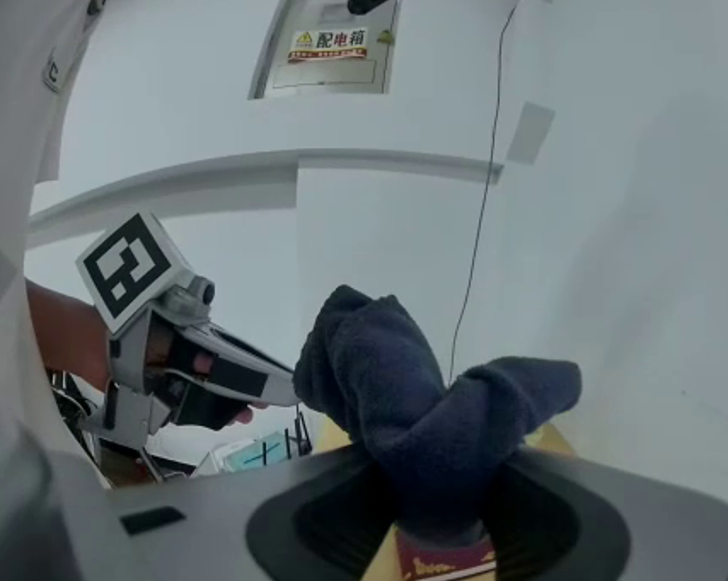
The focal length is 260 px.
How far back from the lens is the dark blue cloth seen at (430, 401)?
8.8 centimetres
Which is nearer to the camera, would you say: the spot at pixel (657, 220) or the spot at pixel (621, 237)?
The spot at pixel (657, 220)
Farther one, the spot at pixel (548, 264) or the spot at pixel (468, 132)?
The spot at pixel (468, 132)
Along the viewing direction, how far away is the spot at pixel (282, 338)?
102.4 centimetres
Length of the straight line joining the dark blue cloth seen at (430, 401) and the spot at pixel (657, 220)?
52.2 centimetres
Compare the spot at pixel (428, 476) with the spot at pixel (248, 264): which one is closer to the camera?
The spot at pixel (428, 476)
